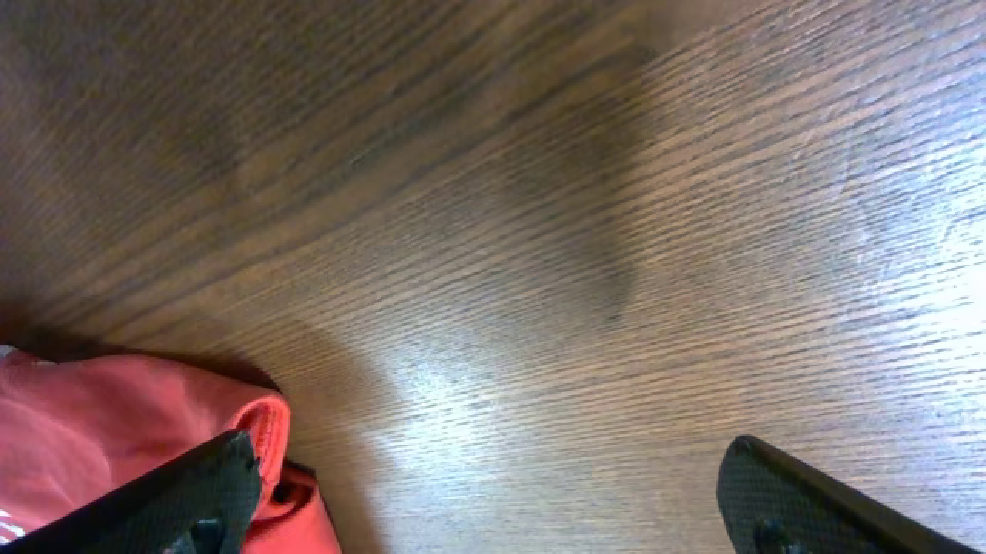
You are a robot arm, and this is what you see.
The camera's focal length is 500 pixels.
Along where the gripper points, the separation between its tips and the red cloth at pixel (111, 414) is 8.1 cm.
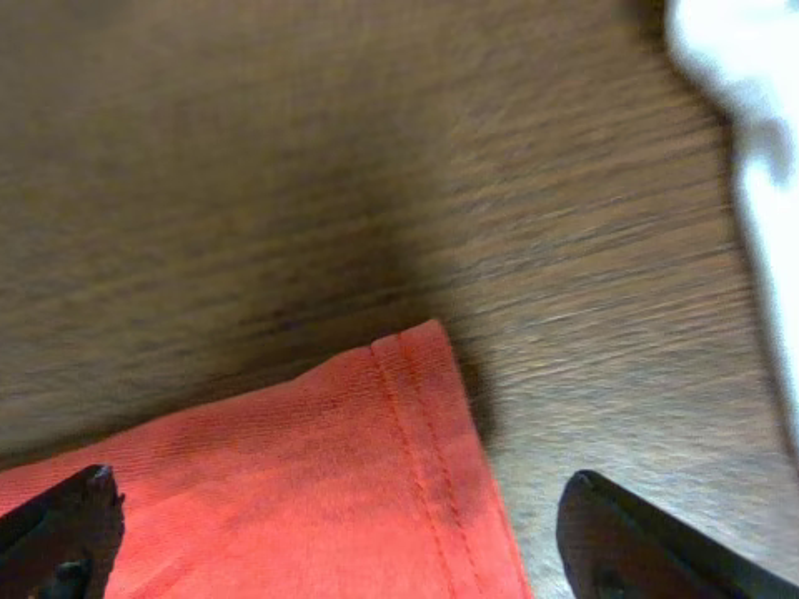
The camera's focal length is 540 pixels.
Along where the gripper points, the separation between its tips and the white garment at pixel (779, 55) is 4.5 cm.
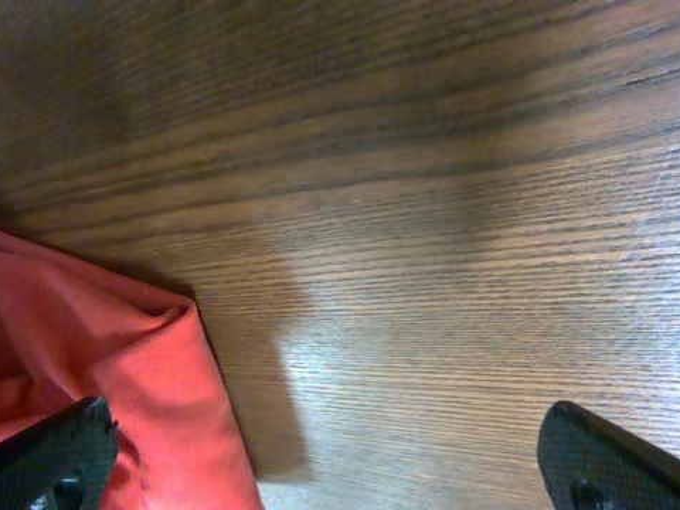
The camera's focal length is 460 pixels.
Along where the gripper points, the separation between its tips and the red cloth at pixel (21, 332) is 8.4 cm.
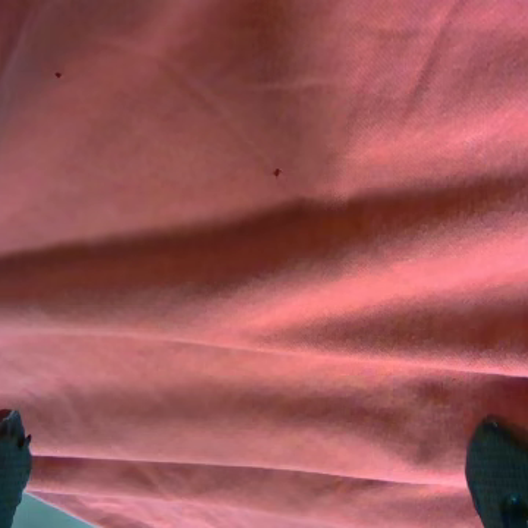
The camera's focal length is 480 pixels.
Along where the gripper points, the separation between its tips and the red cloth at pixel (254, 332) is 7.8 cm.
